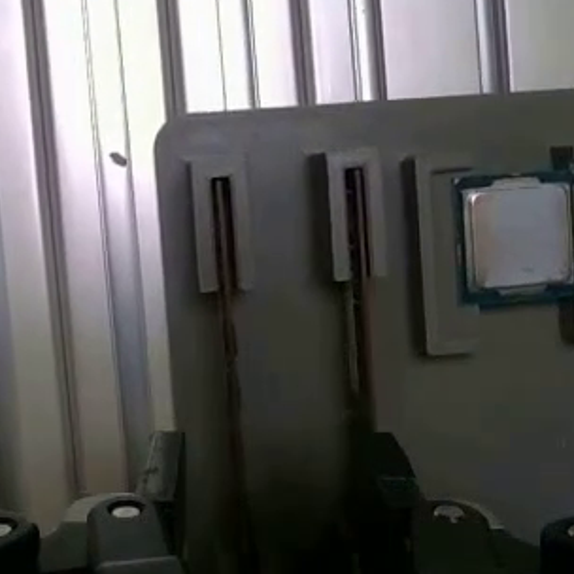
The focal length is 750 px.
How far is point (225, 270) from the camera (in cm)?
21.0
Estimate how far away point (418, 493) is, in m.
0.120
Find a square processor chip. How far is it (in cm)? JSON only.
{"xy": [516, 219], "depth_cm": 21.3}
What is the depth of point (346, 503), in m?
0.223
